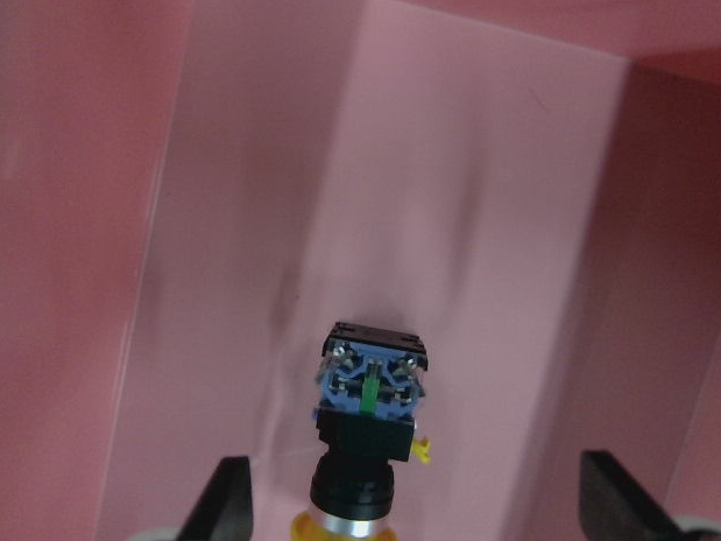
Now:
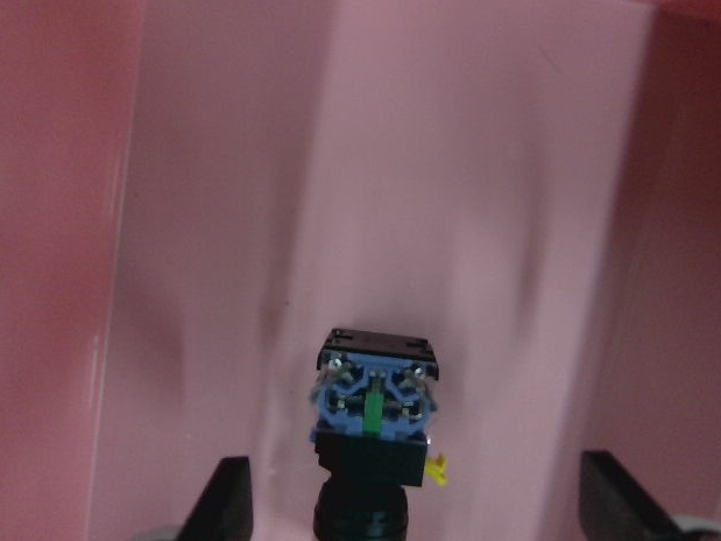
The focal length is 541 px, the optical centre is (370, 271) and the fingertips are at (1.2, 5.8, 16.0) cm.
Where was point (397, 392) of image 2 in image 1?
[391, 378]
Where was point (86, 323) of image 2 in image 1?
[117, 311]
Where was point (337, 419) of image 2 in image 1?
[337, 398]
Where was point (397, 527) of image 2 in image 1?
[384, 497]
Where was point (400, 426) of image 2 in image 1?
[392, 408]
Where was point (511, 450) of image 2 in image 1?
[488, 437]
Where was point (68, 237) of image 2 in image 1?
[108, 231]
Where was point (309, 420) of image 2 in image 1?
[312, 400]
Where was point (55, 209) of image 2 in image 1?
[100, 205]
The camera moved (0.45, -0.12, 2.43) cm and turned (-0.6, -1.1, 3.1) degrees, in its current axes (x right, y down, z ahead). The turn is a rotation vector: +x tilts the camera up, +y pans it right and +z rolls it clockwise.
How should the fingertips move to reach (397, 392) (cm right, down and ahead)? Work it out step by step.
Match in image 1: (391, 378)
Lens distortion: small
Corrected for the turn = (391, 378) rotated by (0.6, 1.1, -3.1) degrees = (407, 371)
Disparity in y = 371 − 392 = -21 px
Pixels from centre = 371 − 271 = 100 px
Depth = (focal length × move down − pixels from centre × move ahead) / disparity = (541 × (-0.12) − 100 × 2.43) / (-21) = (-64.92 − 243) / (-21) = -307.92 / (-21) = 14.7 cm
Right of the camera = (x − centre x) × depth / focal length = (397 − 370) × 14.7 / 541 = 0.7 cm
Down from the camera = (y − centre y) × depth / focal length = (392 − 271) × 14.7 / 541 = 3.3 cm
From the fingertips = (right, down, depth) − fingertips = (0.7, 3.3, 14.7) − (1.2, 5.8, 16.0) = (-0.5, -2.5, -1.3) cm
Between the fingers? no
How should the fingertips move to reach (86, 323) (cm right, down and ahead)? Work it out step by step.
Match in image 1: (117, 311)
Lens distortion: small
Corrected for the turn = (117, 311) rotated by (0.6, 1.1, -3.1) degrees = (132, 318)
Disparity in x = 132 − 86 = 46 px
Pixels from centre = 132 − 370 = -238 px
Depth = (focal length × move right − pixels from centre × move ahead) / disparity = (541 × 0.45 − (-238) × 2.43) / 46 = (243.45 − (-578.34)) / 46 = 821.79 / 46 = 17.9 cm
Right of the camera = (x − centre x) × depth / focal length = (86 − 370) × 17.9 / 541 = -9.4 cm
Down from the camera = (y − centre y) × depth / focal length = (323 − 271) × 17.9 / 541 = 1.7 cm
From the fingertips = (right, down, depth) − fingertips = (-9.4, 1.7, 17.9) − (1.2, 5.8, 16.0) = (-10.6, -4.1, 1.9) cm
Between the fingers? no
